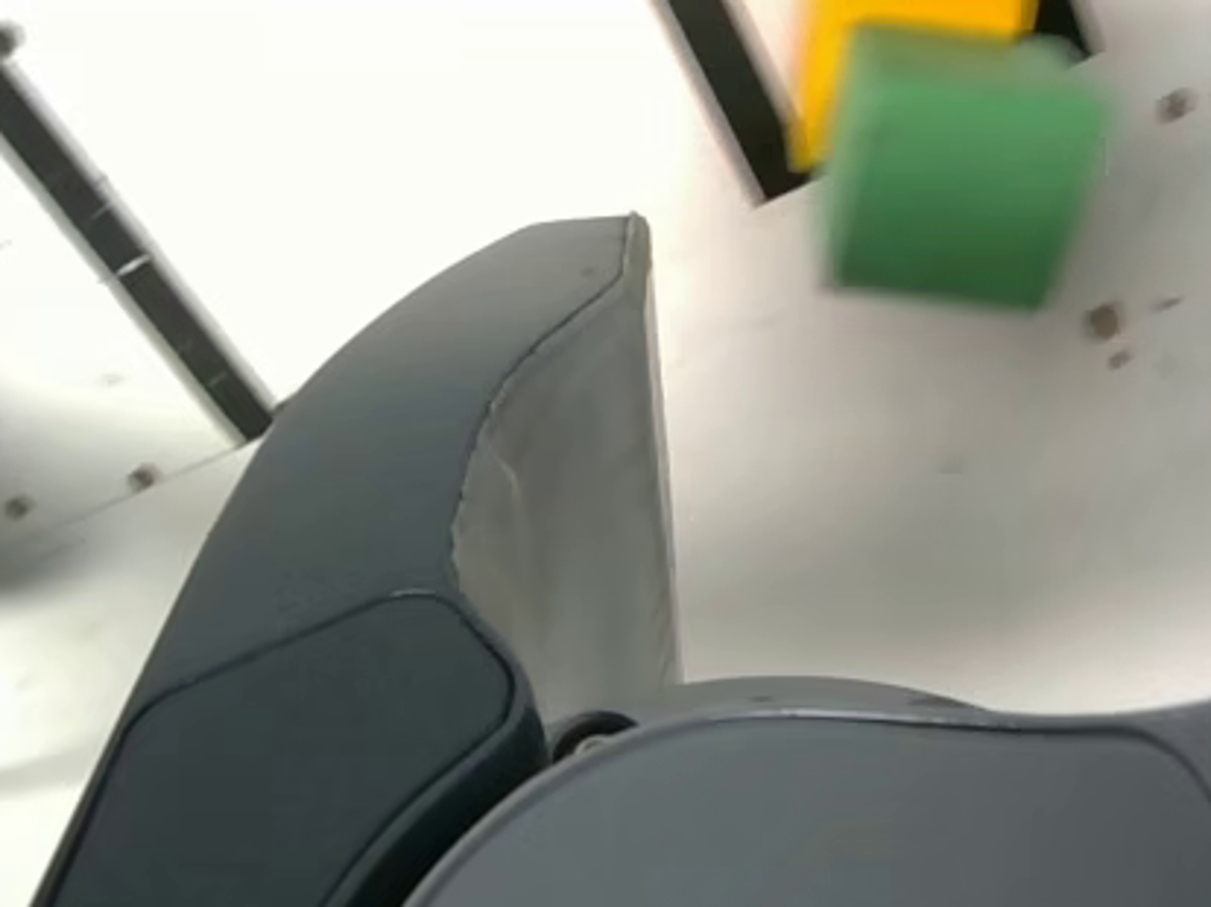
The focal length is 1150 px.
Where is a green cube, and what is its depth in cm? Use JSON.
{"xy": [969, 144], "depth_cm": 18.5}
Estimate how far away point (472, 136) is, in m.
0.321
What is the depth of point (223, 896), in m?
0.060
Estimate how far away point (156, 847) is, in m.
0.063
